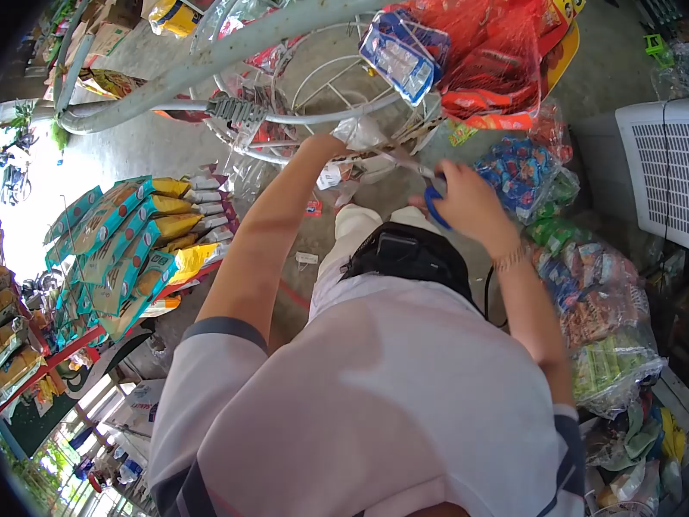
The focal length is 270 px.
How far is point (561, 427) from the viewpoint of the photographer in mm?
162

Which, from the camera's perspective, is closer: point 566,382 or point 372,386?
point 372,386

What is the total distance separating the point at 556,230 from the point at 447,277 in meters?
0.992

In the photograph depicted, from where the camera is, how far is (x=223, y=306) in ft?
0.733

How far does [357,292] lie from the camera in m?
0.333

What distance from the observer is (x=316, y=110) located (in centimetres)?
116.0

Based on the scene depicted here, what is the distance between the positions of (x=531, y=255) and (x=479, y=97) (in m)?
1.111

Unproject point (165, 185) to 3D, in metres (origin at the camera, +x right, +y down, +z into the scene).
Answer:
(-0.592, -0.240, 0.704)

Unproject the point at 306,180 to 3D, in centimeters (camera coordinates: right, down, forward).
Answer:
(-5.3, -10.7, 35.0)

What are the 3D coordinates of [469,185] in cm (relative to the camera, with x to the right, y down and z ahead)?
(15.7, -9.4, 30.1)

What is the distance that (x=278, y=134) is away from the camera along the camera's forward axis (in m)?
0.740

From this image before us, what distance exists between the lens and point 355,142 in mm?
1005

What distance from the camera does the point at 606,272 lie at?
603 mm

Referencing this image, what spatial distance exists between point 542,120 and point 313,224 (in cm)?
124.9

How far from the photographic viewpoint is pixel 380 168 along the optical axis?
777mm

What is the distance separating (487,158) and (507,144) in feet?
0.419

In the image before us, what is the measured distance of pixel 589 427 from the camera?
55.7cm

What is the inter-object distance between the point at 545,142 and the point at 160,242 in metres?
1.560

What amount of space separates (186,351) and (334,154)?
348mm
